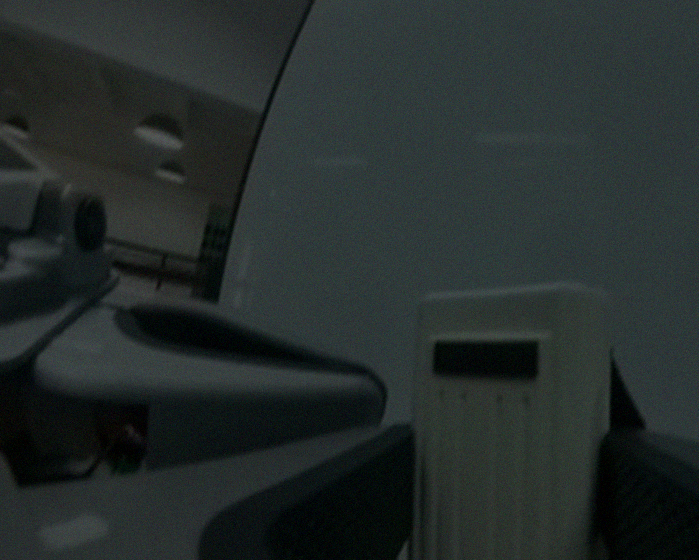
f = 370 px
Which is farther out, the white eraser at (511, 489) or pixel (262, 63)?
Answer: pixel (262, 63)
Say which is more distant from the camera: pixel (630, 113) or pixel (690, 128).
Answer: pixel (630, 113)
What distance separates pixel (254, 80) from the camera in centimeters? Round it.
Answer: 287 cm
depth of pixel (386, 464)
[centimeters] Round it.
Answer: 9 cm
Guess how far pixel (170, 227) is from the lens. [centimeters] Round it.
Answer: 666 cm
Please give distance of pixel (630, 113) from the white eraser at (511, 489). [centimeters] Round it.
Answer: 25 cm
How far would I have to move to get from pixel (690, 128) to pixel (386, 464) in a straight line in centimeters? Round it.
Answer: 25 cm
